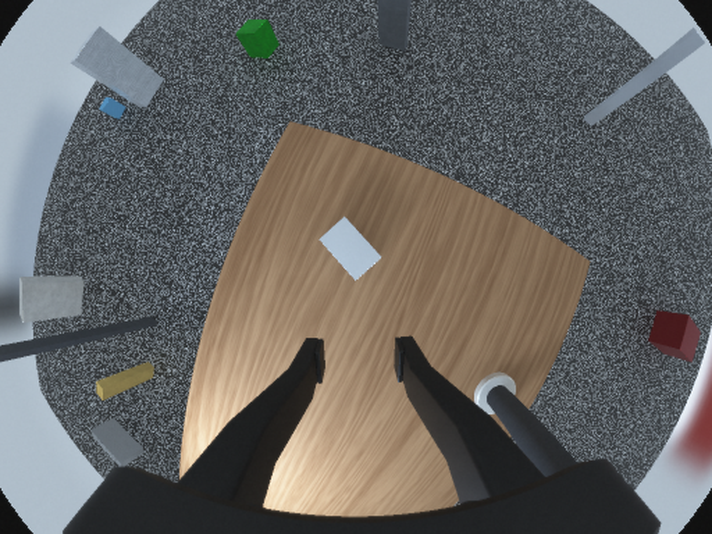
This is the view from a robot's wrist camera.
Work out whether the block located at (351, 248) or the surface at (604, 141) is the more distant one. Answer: The surface at (604, 141)
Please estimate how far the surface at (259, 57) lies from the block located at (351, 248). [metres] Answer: 1.872 m
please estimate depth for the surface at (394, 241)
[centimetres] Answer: 46.2 cm
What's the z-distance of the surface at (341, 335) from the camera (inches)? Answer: 18.4 in
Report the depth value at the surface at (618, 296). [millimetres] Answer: 1133 mm
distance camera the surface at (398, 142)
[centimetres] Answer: 127.4 cm
